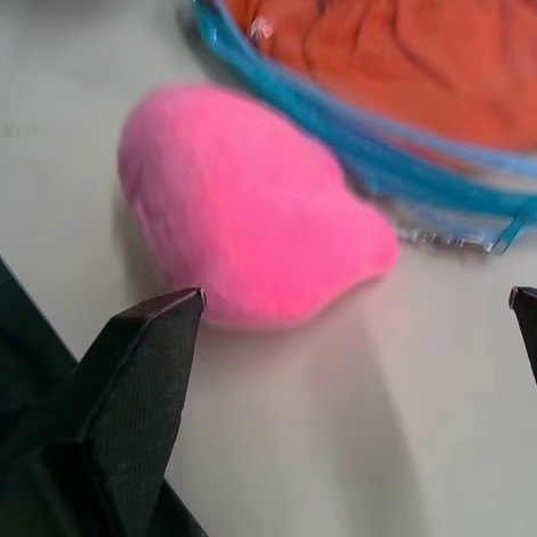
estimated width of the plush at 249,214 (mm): 80
